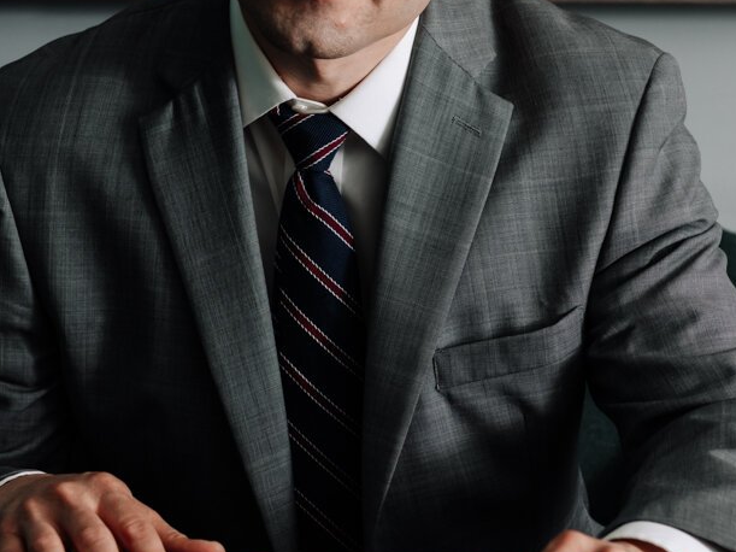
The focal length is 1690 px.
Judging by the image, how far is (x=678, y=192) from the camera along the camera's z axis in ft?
5.40

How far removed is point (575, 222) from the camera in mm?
1604

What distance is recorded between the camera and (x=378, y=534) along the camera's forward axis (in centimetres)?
160

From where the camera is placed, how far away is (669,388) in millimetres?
1523

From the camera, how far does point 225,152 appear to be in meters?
1.59

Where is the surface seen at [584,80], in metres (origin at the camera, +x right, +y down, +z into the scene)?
(0.21, -0.19, 1.66)

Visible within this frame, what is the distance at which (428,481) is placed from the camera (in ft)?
5.26

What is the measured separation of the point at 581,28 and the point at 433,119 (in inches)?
8.5

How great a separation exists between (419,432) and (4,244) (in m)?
0.43

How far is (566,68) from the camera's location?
1.66m

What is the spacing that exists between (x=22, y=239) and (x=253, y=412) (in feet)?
0.97

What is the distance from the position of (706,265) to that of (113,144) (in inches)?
22.9

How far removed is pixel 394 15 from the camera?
1592 millimetres

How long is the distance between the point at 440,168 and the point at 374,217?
0.28ft

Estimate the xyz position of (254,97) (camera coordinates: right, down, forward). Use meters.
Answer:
(-0.11, -0.18, 1.67)

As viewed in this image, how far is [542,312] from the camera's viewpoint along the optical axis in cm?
161

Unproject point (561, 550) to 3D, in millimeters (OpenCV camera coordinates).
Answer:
(124, 175, 1098)

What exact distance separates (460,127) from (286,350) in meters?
0.27
